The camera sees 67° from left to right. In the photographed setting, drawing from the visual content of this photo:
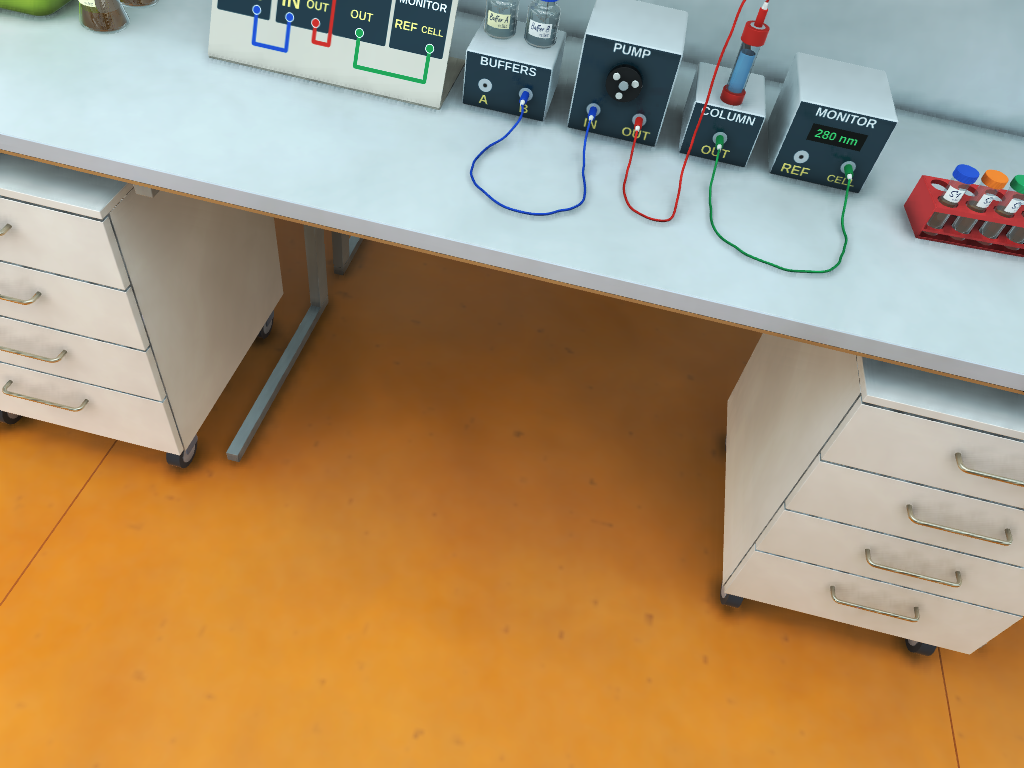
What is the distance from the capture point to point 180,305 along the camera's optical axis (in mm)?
1558

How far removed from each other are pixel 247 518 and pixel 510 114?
107.6 centimetres

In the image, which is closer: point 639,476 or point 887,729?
point 887,729

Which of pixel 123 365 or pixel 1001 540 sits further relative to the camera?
pixel 123 365

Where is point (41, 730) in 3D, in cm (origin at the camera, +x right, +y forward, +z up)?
(-87.7, 144.7, -64.6)

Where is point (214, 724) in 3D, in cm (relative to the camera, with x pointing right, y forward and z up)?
(-57.1, 149.1, -65.4)

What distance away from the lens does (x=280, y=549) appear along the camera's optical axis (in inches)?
68.76

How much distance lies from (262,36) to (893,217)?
112.1 cm

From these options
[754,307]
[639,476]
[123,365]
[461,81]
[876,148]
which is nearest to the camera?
[754,307]

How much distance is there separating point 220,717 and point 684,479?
1203 mm

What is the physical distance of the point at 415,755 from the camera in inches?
59.07

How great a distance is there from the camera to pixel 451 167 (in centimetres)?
124.1

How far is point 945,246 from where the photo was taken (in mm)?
1270

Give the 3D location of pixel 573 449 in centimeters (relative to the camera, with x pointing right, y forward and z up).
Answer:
(16.1, 203.7, -17.2)

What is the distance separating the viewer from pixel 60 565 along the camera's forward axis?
1.658m

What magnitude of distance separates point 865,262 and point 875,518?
1.549 ft

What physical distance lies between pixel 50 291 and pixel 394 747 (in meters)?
1.065

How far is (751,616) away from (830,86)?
1142 millimetres

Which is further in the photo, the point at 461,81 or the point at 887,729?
the point at 887,729

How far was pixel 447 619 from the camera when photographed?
1688 millimetres

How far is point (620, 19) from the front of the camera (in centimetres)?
128.4

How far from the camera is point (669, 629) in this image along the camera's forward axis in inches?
68.43

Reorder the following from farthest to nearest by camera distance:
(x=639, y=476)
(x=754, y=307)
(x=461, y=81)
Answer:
1. (x=639, y=476)
2. (x=461, y=81)
3. (x=754, y=307)
